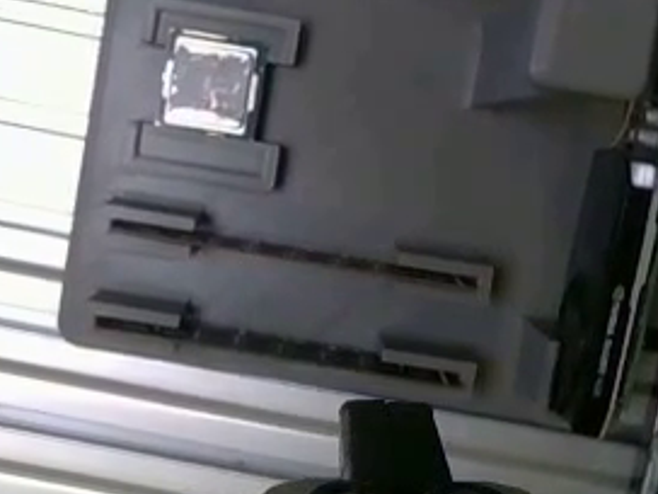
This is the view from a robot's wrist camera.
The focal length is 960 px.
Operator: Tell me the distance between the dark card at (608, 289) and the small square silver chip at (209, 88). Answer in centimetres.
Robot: 15.6 cm
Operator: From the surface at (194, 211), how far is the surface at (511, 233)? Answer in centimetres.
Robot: 12.0 cm
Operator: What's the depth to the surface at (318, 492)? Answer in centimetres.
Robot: 12.2 cm
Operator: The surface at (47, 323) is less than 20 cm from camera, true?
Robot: No
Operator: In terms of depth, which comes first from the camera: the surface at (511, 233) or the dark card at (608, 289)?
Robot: The dark card at (608, 289)
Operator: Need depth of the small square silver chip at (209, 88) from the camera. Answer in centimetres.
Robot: 34.7 cm
